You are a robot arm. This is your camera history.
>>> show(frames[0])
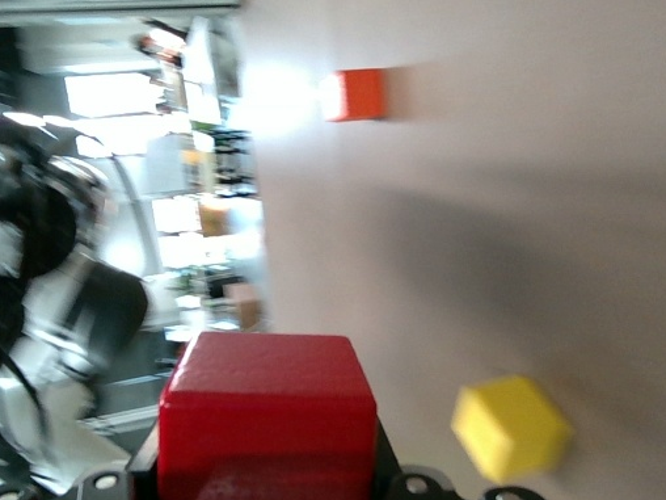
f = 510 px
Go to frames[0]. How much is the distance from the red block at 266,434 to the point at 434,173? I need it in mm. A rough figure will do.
The straight-line distance between the red block at 266,434 and the point at 434,173 is 376 mm.

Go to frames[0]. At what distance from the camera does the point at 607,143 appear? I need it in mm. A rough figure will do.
The estimated depth of the point at 607,143 from the camera is 278 mm.

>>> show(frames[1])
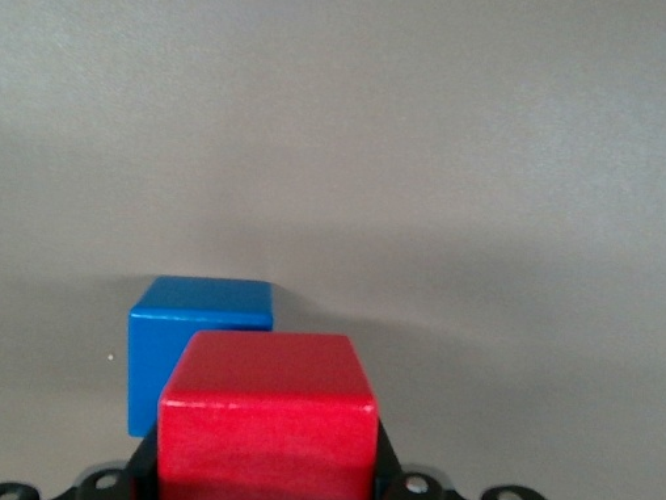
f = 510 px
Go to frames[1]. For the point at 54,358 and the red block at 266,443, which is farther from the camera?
Checking the point at 54,358 against the red block at 266,443, the farther from the camera turns out to be the point at 54,358.

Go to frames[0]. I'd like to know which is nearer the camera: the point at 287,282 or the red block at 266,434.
Of the point at 287,282 and the red block at 266,434, the lower depth value goes to the red block at 266,434.

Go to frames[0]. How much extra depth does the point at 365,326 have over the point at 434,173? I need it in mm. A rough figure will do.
Along the optical axis, the point at 365,326 is offset behind the point at 434,173 by 235 mm.

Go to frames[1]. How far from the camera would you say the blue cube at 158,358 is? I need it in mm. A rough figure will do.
The blue cube at 158,358 has a depth from the camera of 172 mm.

